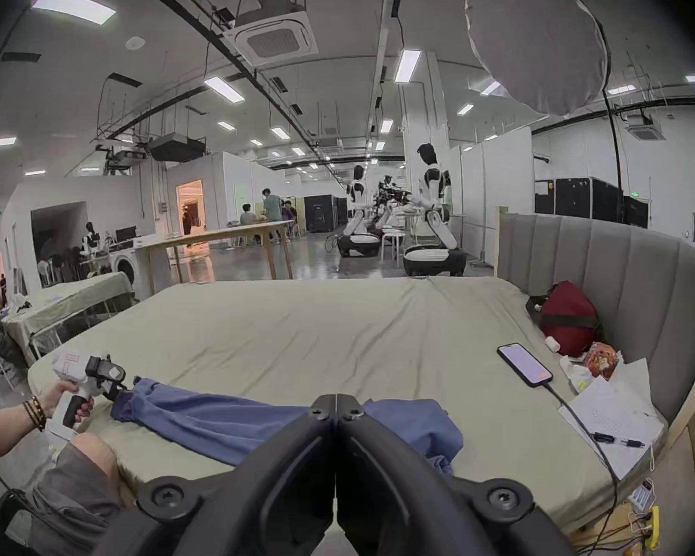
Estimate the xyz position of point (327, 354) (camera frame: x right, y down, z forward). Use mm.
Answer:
(-48, 189, 583)

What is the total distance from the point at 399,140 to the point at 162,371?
8.893 metres

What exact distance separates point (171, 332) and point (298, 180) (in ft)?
26.785

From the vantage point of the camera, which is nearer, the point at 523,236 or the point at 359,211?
the point at 523,236

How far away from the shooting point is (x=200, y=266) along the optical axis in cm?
481.2

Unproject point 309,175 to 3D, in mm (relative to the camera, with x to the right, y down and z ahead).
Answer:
(-1276, -3544, 7931)

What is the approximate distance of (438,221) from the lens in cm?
255.0

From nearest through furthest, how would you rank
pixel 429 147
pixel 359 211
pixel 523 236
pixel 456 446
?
1. pixel 456 446
2. pixel 523 236
3. pixel 429 147
4. pixel 359 211

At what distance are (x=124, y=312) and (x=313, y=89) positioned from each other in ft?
26.686

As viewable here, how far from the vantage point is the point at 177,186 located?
20.829ft

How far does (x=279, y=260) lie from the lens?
15.230 ft

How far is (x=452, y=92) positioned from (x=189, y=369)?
857.4cm

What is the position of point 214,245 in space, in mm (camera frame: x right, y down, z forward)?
(-4158, -1074, 6906)

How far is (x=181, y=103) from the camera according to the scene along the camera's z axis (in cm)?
527.9

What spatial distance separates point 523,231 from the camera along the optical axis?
0.871 m

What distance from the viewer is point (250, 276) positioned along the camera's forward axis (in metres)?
3.645

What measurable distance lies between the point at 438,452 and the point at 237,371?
462mm

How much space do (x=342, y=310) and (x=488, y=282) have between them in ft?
2.406

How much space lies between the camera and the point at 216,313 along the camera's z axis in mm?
873

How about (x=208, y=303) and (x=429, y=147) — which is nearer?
(x=208, y=303)

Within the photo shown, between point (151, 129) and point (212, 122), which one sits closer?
point (151, 129)

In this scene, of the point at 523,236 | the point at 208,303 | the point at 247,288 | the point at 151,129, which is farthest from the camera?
the point at 151,129

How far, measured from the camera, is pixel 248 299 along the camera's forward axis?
3.357 feet
